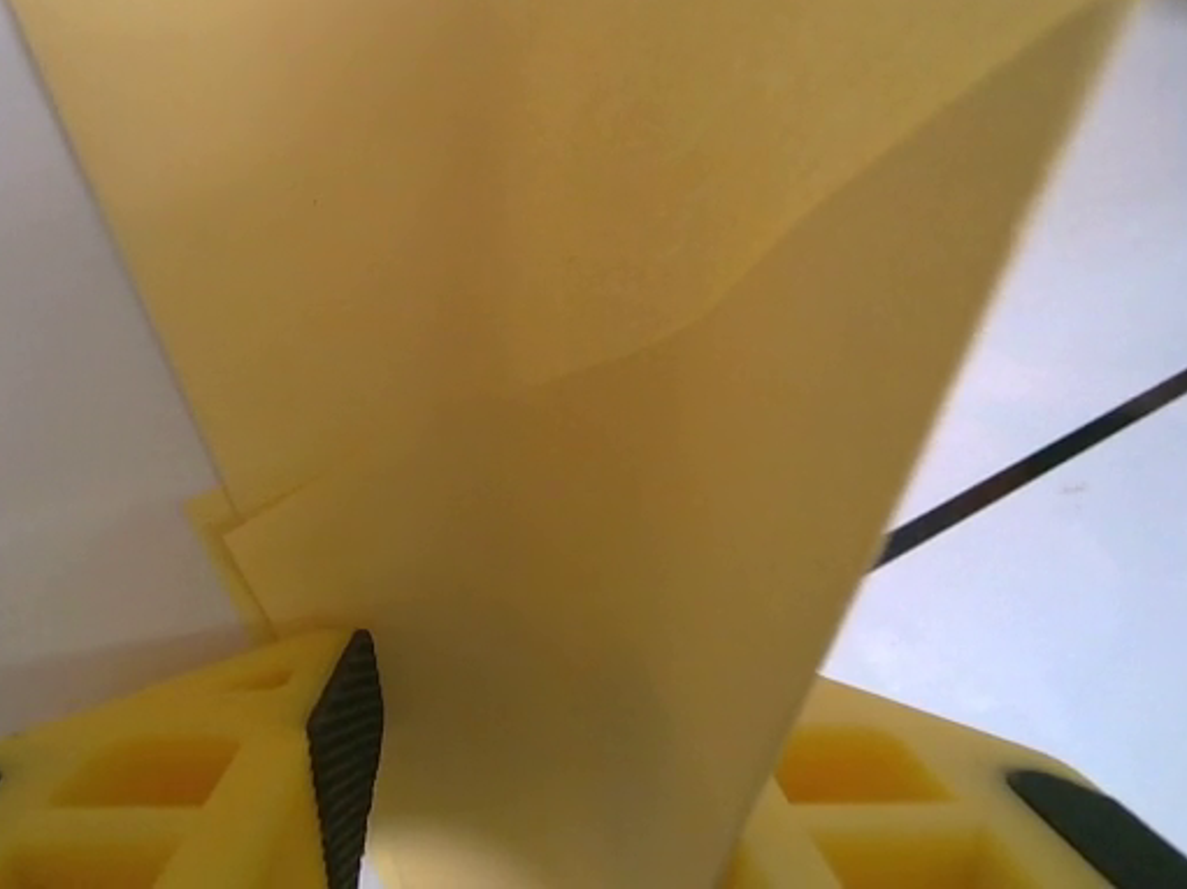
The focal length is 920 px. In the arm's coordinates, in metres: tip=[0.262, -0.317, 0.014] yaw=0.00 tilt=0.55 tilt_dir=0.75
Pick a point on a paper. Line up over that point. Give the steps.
Paper: pixel (560, 126)
Spot straight below the gripper: (499, 671)
Offset right in the picture ≈ 0.009 m
Offset up in the picture ≈ 0.055 m
Picture right, in the arm's axes = (cos(yaw), sin(yaw)) = (cos(0.00), sin(0.00)) = (1.000, 0.000)
Picture up, in the arm's axes = (-sin(yaw), cos(yaw)) = (0.000, 1.000)
Move = offset right × picture right + offset up × picture up = 0.009 × (1.000, 0.000) + 0.055 × (0.000, 1.000) = (0.009, 0.055) m
Target = tip + move = (0.262, -0.317) + (0.009, 0.055) = (0.271, -0.262) m
Distance to move = √(0.009² + 0.055²) = 0.056 m
Already lined up (within 0.02 m)? 0.056 ≥ 0.02, so no
